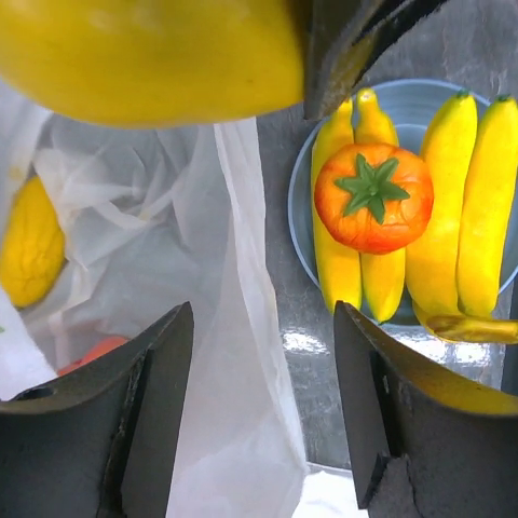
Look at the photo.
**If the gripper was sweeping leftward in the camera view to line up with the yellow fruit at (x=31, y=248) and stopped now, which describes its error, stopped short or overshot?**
stopped short

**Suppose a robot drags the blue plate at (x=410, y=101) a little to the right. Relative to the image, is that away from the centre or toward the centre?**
away from the centre

